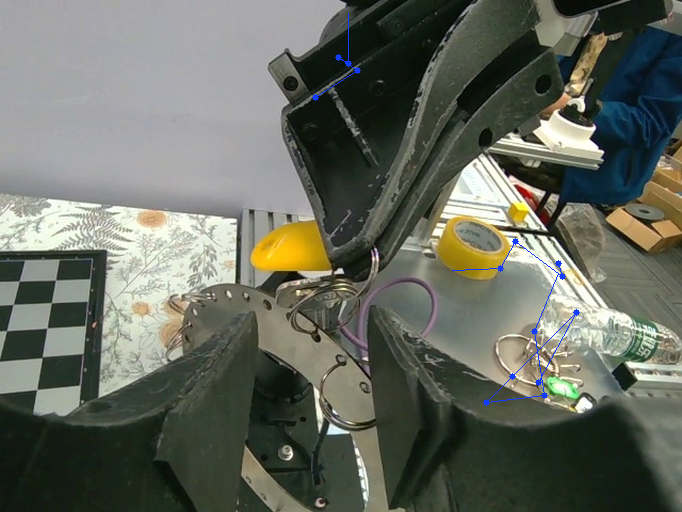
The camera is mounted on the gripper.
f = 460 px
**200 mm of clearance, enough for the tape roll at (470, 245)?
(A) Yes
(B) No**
(A)

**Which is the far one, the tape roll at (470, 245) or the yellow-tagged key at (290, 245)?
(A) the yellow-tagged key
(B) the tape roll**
(B)

